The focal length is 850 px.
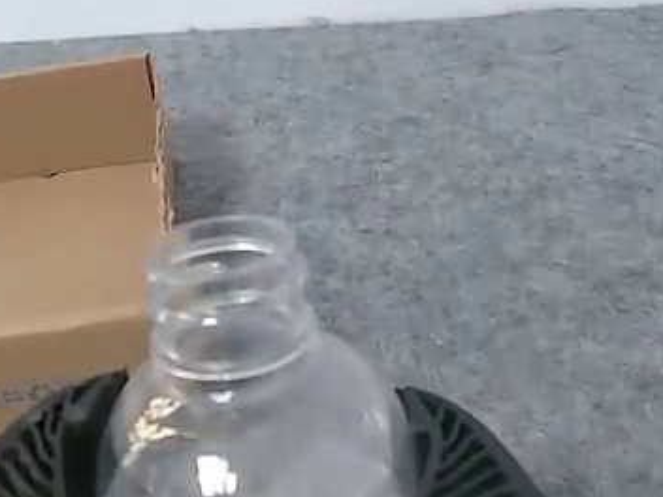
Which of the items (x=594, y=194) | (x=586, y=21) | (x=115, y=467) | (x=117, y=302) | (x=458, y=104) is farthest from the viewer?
(x=586, y=21)

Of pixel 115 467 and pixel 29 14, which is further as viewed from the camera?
pixel 29 14

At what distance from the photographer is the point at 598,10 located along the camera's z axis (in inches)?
18.36

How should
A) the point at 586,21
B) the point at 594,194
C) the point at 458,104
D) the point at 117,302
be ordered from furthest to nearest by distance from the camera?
the point at 586,21
the point at 458,104
the point at 594,194
the point at 117,302

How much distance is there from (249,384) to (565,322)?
205mm

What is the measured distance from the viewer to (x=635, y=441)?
0.859ft

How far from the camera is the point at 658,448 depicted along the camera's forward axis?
0.853 feet

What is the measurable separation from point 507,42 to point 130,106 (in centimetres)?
20.2

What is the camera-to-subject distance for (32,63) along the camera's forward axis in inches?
18.05

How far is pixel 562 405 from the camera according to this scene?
272 millimetres

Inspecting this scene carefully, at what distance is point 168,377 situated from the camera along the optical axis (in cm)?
11.5

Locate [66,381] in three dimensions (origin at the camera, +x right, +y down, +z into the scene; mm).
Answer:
(-78, 39, 248)

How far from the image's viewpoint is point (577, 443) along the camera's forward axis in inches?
10.31

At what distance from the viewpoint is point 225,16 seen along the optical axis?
47.1 cm

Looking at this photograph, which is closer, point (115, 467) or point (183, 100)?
point (115, 467)

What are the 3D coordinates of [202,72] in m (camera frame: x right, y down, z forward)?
(-0.067, -0.092, 0.438)

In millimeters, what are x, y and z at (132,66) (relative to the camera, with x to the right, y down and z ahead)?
(-82, -76, 346)

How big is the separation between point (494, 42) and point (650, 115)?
0.307 feet

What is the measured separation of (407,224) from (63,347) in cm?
15.2

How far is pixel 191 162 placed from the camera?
0.379 meters

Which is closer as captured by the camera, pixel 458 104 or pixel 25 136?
pixel 25 136

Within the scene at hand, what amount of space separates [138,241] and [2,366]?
0.106 metres
